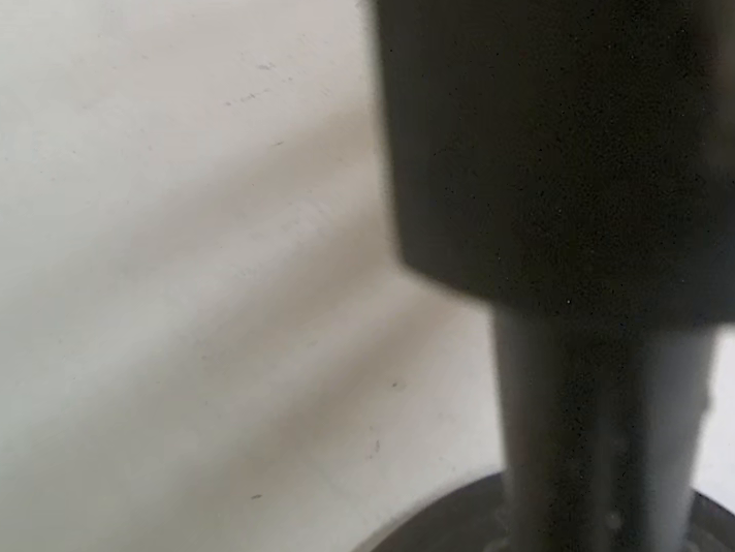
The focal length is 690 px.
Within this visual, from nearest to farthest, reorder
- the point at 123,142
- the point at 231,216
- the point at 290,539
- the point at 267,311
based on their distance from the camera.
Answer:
the point at 290,539 → the point at 267,311 → the point at 231,216 → the point at 123,142

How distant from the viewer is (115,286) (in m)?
0.224

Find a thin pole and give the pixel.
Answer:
(602, 429)

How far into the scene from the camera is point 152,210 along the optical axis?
24.2 centimetres

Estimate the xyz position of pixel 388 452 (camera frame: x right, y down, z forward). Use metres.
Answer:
(0.007, 0.039, 0.177)

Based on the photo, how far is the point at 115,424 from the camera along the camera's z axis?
19.5cm

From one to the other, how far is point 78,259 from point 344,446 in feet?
0.327

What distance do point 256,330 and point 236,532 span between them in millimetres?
51

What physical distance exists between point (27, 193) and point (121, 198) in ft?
0.090

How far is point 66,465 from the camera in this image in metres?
0.190

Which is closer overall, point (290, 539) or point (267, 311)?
point (290, 539)

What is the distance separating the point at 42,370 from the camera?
0.685ft

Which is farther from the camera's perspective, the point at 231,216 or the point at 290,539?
the point at 231,216

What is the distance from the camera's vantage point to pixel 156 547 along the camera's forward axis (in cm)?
17.4

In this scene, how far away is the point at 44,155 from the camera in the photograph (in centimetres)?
26.6

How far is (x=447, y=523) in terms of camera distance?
155mm

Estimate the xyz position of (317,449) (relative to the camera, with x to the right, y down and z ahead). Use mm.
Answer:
(-9, 37, 181)

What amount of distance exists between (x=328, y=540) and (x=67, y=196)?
14.0cm
